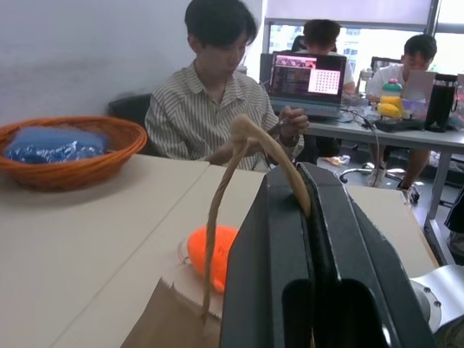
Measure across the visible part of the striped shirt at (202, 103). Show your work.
Real size ≈ 25.6 cm
Endpoints: (186, 68), (221, 144)
Apparent size = √((221 - 186)² + (144 - 68)²) = 84 px
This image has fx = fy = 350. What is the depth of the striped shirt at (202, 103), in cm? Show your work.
Distance = focal length × real size / apparent size = 350 × 25.6 / 84 = 106.7 cm
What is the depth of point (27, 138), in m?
0.655
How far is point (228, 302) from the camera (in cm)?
6.2
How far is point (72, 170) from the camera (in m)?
0.605
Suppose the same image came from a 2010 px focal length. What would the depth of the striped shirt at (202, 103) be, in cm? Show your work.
Distance = focal length × real size / apparent size = 2010 × 25.6 / 84 = 612.6 cm
